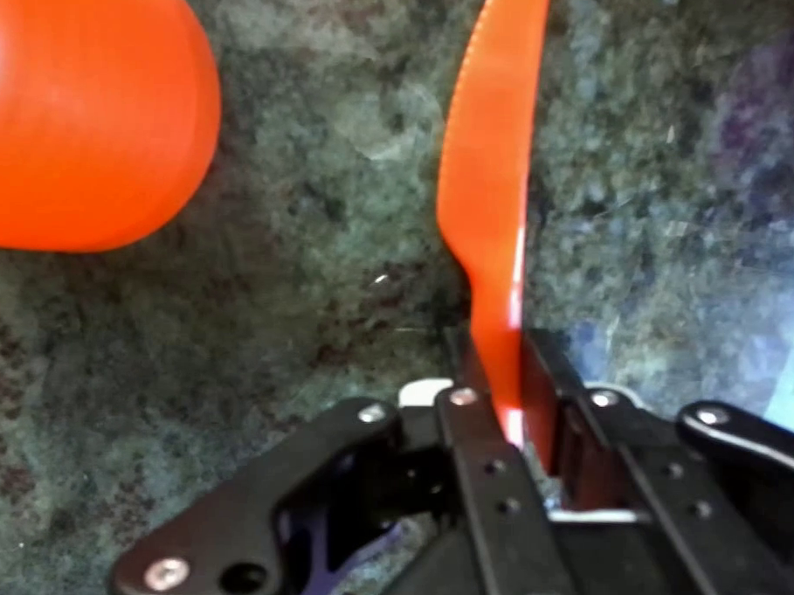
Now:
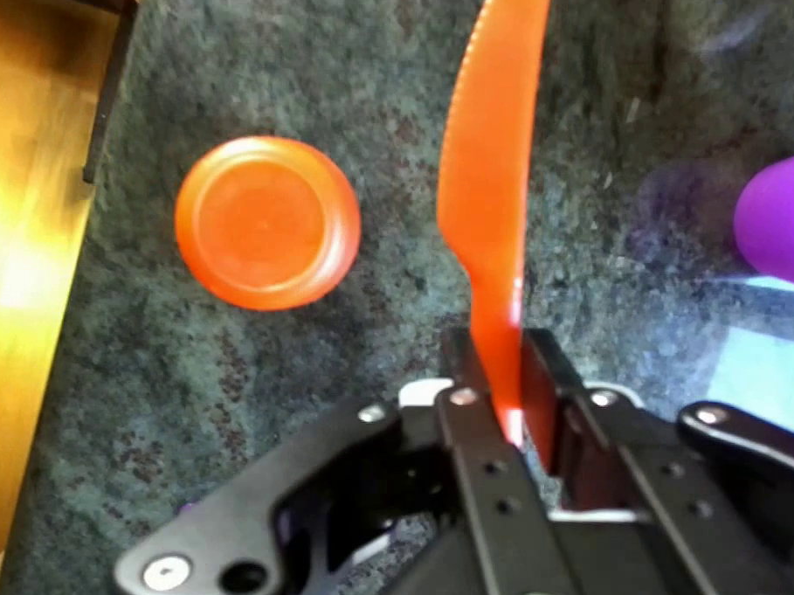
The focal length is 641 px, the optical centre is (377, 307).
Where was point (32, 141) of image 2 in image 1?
hidden
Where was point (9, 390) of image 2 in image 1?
hidden
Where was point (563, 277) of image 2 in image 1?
[603, 198]
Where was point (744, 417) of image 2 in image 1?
on the gripper
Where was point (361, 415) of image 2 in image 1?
on the gripper
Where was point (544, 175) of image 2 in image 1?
[568, 0]
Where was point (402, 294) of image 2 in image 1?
[301, 229]
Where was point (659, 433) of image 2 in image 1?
on the gripper
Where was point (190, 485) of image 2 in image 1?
out of view
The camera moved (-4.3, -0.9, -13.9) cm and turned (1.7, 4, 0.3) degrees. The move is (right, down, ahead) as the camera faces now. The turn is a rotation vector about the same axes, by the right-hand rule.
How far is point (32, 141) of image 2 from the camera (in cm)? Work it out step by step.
Same point in image 1: hidden, so can't triangulate
Depth by eye ~ 115.0 cm
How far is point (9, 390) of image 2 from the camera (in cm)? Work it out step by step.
Same point in image 1: hidden, so can't triangulate
Depth by eye ~ 122.0 cm
